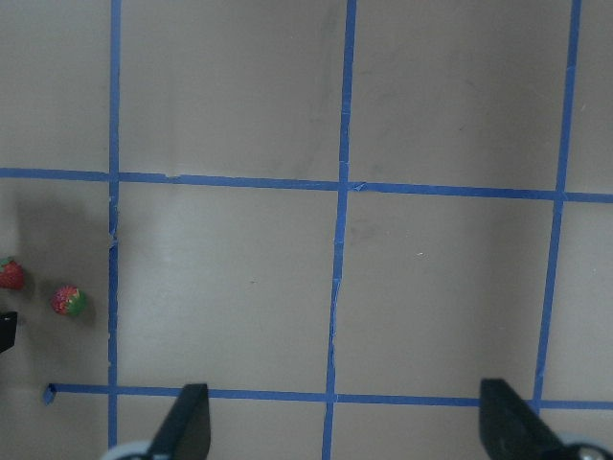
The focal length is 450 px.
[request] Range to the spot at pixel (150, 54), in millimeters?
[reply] 457 millimeters
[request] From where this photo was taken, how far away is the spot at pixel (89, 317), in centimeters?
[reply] 48.6 centimeters
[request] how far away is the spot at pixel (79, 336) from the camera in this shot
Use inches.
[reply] 19.2 inches
